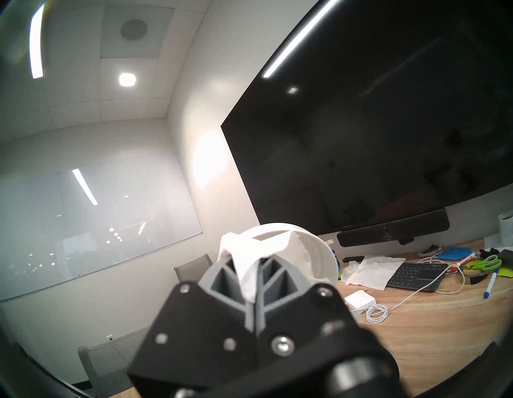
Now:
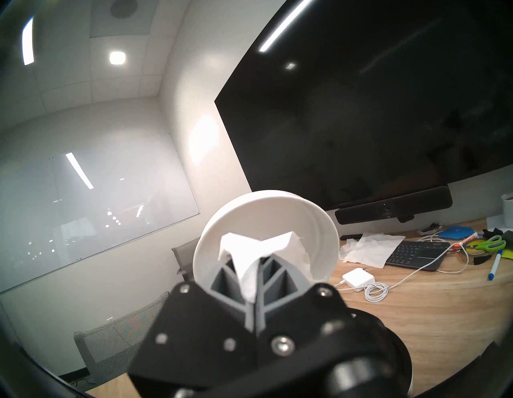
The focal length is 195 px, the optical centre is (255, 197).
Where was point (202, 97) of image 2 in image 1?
[209, 121]
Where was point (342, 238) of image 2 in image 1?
[345, 261]
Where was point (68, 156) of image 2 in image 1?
[75, 172]
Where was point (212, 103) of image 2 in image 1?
[219, 127]
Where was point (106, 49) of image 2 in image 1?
[116, 70]
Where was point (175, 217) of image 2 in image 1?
[177, 236]
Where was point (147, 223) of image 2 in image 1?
[150, 241]
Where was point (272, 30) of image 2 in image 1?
[276, 60]
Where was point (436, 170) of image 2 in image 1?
[433, 194]
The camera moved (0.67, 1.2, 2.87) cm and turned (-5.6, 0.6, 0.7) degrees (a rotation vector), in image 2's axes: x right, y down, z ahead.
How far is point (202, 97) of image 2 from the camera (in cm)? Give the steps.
In image 1: (209, 121)
Lens distortion: small
Without the rotation = (209, 121) rotated by (5.6, -0.6, -0.7) degrees = (204, 98)
Parallax in x = 204 - 202 = 2 px, too small to triangulate
Estimated depth ≈ 170.9 cm
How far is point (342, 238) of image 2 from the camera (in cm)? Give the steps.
In image 1: (345, 261)
Lens distortion: small
Without the rotation = (345, 261) rotated by (5.6, -0.6, -0.7) degrees = (341, 239)
Parallax in x = 341 - 342 = -1 px, too small to triangulate
Estimated depth ≈ 104.4 cm
